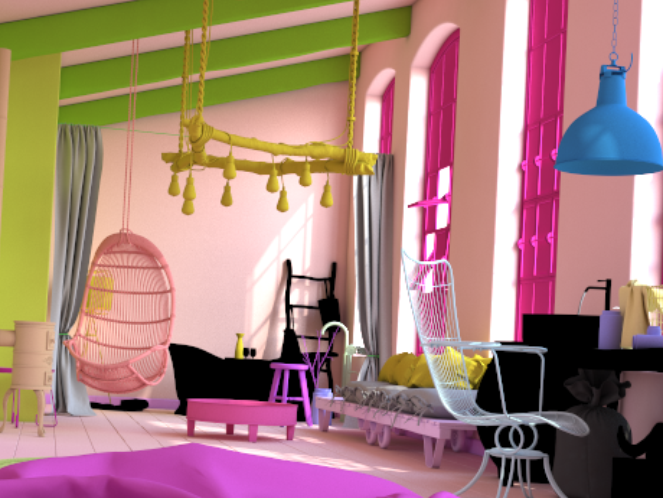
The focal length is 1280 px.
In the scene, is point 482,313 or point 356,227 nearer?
point 482,313

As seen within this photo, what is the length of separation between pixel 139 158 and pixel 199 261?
4.38 feet

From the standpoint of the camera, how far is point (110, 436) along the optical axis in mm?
9441

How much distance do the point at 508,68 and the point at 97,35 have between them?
3.18 m

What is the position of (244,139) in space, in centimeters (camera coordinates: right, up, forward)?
(-65, 81, 949)

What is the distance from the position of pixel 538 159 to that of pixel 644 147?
3.37m

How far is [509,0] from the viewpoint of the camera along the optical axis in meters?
10.0

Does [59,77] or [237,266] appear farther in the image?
[237,266]

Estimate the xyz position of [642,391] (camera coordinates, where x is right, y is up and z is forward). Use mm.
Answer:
(1738, -806, 7312)

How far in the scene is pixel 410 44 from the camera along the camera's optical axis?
1261 cm

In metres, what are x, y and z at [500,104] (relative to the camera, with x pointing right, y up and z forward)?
(1.28, 1.10, 9.97)

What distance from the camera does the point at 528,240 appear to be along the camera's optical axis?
978 cm

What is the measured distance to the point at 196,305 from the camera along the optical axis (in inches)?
558

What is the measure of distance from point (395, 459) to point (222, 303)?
5699 millimetres

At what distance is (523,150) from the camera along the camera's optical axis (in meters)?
9.96

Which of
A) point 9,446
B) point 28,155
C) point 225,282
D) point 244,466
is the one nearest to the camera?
point 244,466

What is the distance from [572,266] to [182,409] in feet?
18.8

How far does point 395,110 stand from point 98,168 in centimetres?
303

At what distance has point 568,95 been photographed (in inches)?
341

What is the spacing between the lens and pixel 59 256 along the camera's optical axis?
39.2 ft

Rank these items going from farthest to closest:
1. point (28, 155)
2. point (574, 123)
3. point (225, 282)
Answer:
1. point (225, 282)
2. point (28, 155)
3. point (574, 123)

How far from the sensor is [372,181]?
12.7 metres

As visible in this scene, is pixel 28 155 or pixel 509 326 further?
pixel 28 155
